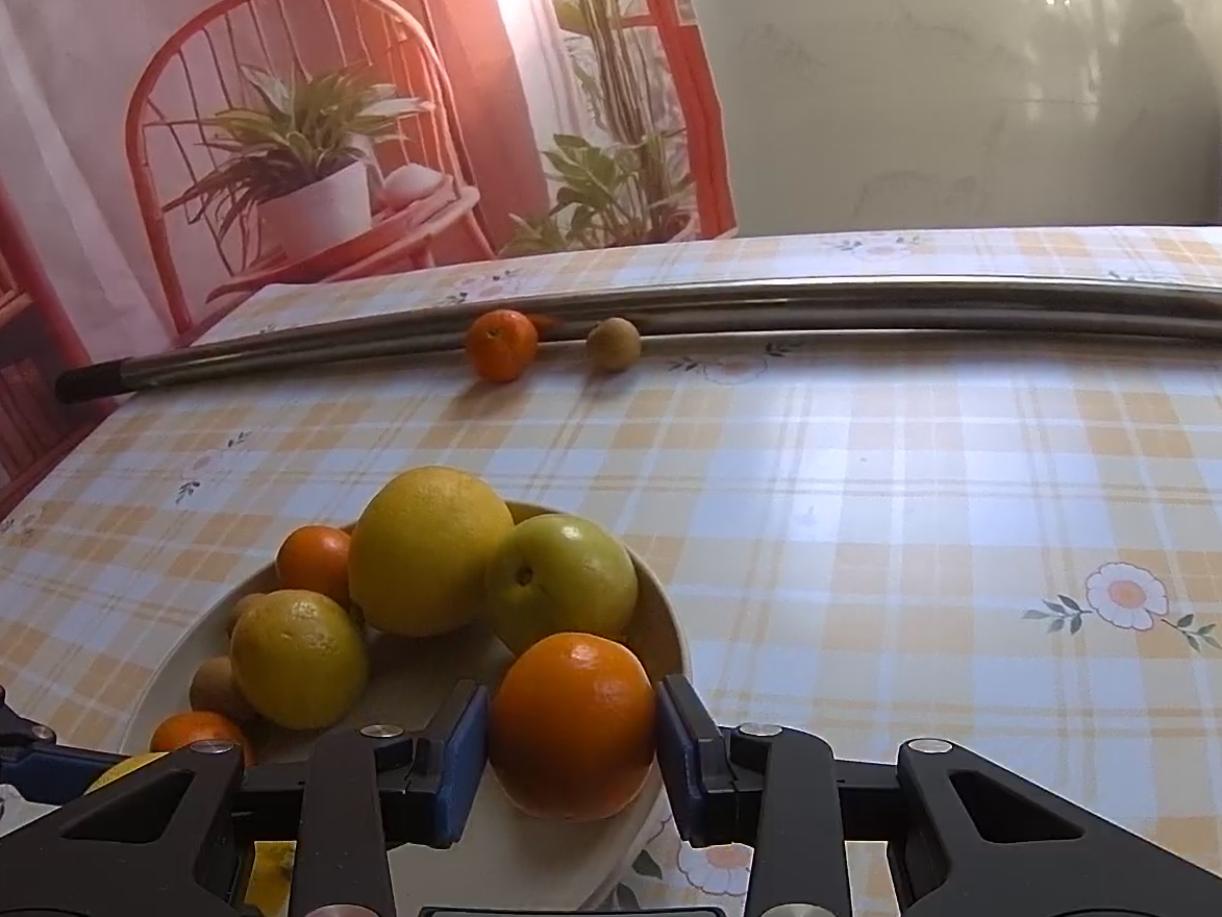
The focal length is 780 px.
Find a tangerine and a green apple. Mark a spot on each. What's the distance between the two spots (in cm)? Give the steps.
Tangerine: pixel (569, 733), depth ≈ 12.8 cm
Green apple: pixel (557, 573), depth ≈ 22.3 cm
Gap in the image plane ≈ 2.0 cm
Depth gap = 22.3 - 12.8 = 9.5 cm
Straight-line distance = √(gap in the image plane² + depth gap²) = √(2.0² + 9.5²) = 9.7 cm
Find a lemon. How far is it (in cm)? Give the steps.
Position in the image: (430, 530)
Edge pixels: (392, 631), (456, 470)
Apparent span = √((456 - 392)² + (631 - 470)²) = 173 px
Actual span ≈ 5.7 cm
Depth = focal length × actual span / apparent span = 780 × 5.7 / 173 = 25.7 cm
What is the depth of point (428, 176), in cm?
89.7
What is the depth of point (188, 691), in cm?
26.2
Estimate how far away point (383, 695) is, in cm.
25.8
